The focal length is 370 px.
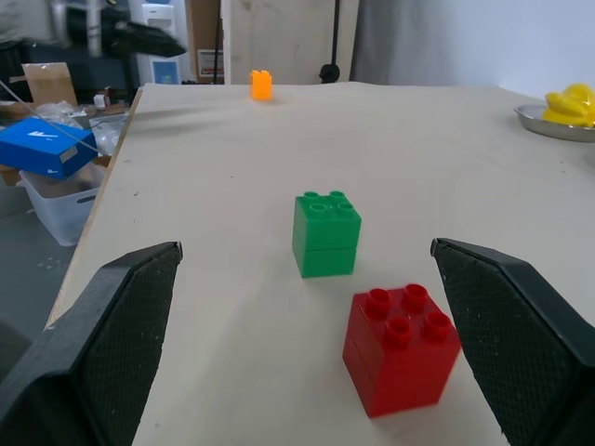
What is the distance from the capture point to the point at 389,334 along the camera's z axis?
0.424 ft

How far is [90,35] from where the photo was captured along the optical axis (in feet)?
1.296

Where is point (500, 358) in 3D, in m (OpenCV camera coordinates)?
(0.042, 0.028, 0.072)

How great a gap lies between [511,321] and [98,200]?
0.296 m

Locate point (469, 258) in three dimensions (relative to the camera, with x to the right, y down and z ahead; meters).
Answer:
(0.042, 0.009, 0.085)

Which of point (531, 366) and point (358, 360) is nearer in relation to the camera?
point (531, 366)

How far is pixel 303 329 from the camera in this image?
0.182 m

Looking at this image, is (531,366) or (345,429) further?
(345,429)

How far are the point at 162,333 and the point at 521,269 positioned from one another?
0.081 meters

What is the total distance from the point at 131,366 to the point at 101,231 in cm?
20.7

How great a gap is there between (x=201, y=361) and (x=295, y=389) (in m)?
0.044

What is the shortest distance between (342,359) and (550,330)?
0.385ft

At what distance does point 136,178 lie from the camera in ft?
1.066

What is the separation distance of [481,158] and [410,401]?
1.142 ft

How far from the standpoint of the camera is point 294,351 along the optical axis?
0.559 feet

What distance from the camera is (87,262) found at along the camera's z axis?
22.0 cm

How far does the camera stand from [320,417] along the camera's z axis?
0.143m

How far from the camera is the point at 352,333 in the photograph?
154 millimetres

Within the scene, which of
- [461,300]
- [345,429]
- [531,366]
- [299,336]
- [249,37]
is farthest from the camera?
[249,37]

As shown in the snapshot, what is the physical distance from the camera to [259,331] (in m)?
0.181

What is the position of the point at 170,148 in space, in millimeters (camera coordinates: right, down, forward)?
(-132, -79, 396)

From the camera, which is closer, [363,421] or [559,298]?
[559,298]

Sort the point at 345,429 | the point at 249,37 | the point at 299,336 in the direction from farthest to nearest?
1. the point at 249,37
2. the point at 299,336
3. the point at 345,429
